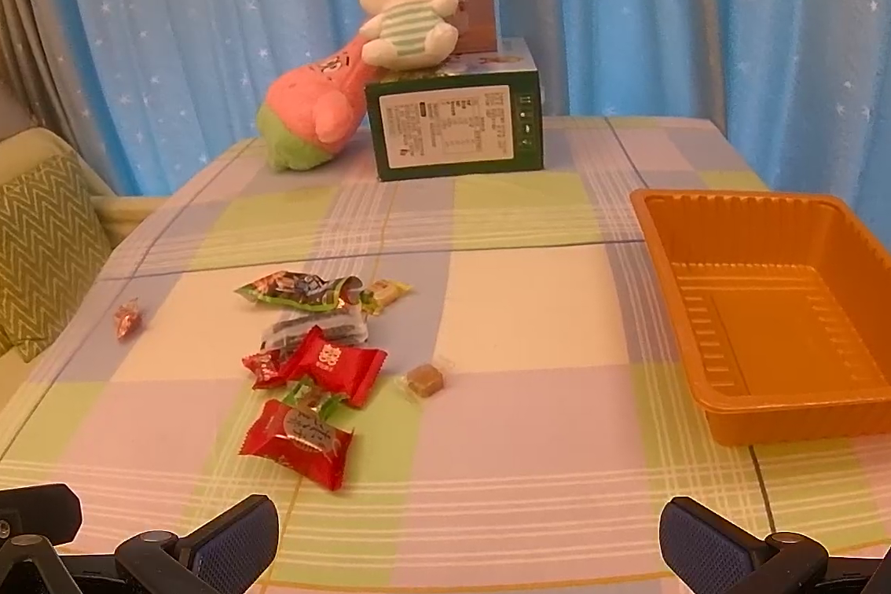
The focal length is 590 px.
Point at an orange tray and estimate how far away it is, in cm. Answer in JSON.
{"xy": [808, 320], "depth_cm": 42.9}
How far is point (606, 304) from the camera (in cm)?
47.1
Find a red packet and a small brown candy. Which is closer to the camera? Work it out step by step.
Red packet: at (298, 442), depth ≈ 34.3 cm
Small brown candy: at (424, 379), depth ≈ 40.9 cm
Compare the depths: 34.3 < 40.9
Answer: red packet
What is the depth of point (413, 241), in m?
0.574
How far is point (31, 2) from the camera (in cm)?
99.0
